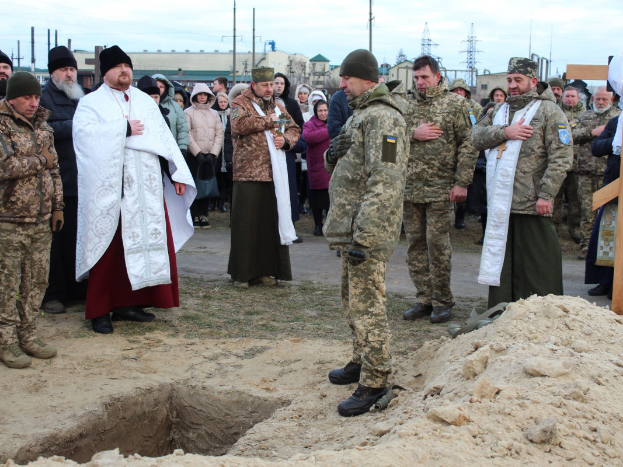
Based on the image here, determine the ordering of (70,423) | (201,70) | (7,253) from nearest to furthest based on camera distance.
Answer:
(70,423), (7,253), (201,70)

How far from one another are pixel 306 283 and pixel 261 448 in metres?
3.80

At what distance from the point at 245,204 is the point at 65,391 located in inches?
124

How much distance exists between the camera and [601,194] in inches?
193

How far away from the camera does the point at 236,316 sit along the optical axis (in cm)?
620

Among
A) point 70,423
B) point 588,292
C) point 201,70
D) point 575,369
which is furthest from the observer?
point 201,70

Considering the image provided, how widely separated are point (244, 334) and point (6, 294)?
1.85m

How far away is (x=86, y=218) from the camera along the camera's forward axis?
18.4 feet

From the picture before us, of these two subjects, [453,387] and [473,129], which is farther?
[473,129]

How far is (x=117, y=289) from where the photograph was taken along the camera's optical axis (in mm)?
5754

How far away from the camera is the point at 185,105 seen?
11.6m

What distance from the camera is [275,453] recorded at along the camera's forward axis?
11.7 ft

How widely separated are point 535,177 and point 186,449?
3272 mm

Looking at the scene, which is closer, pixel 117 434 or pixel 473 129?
pixel 117 434

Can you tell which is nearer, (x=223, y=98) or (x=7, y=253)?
(x=7, y=253)

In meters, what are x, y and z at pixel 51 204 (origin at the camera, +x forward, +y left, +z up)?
(4.97, 1.88, 0.21)

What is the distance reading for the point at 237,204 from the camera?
7.13 meters

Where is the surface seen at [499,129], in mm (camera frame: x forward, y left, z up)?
(5365, -1485, 819)

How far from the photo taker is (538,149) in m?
5.28

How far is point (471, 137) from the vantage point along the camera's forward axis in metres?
5.65

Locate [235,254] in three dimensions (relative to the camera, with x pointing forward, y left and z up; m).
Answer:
(7.23, 0.81, -0.22)

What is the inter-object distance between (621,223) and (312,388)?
2452mm

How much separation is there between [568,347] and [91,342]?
3.55m
